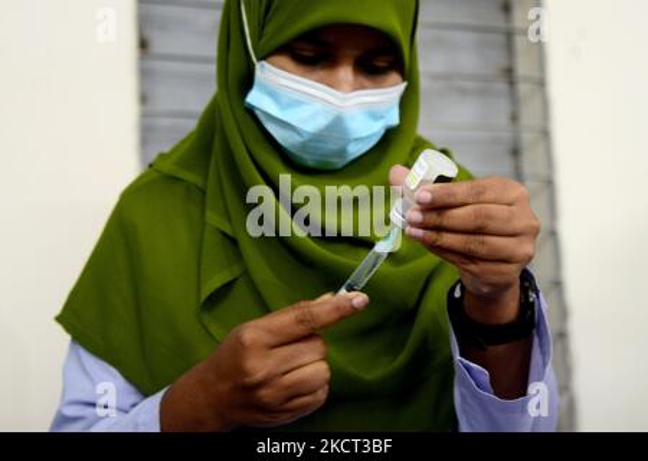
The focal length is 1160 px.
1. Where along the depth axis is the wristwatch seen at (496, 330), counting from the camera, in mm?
About 931mm.
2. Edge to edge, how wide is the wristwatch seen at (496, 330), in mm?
About 68mm.
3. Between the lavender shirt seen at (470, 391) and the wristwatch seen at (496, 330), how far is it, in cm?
About 7cm.
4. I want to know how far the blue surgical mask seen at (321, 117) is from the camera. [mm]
About 1008mm.
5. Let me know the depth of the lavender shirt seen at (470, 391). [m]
About 0.97m.
